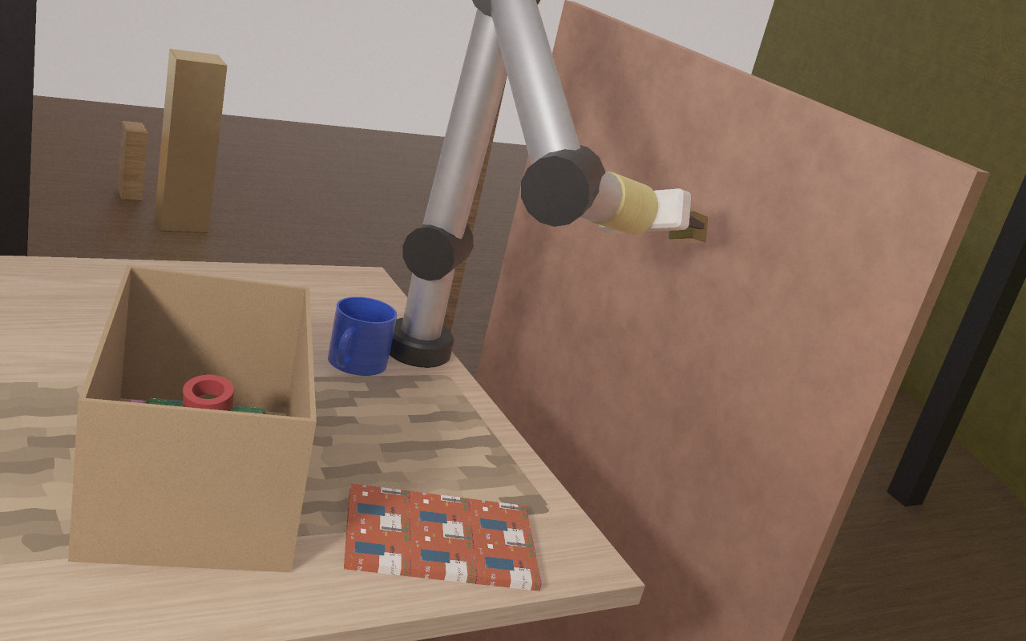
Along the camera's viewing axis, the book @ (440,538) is forty-two inches out.
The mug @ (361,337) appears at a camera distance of fifty-three inches.
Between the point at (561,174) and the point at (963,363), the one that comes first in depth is the point at (561,174).
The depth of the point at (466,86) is fifty-one inches.
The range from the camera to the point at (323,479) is forty-five inches.
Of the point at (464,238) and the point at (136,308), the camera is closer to the point at (136,308).
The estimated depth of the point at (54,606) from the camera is thirty-four inches.
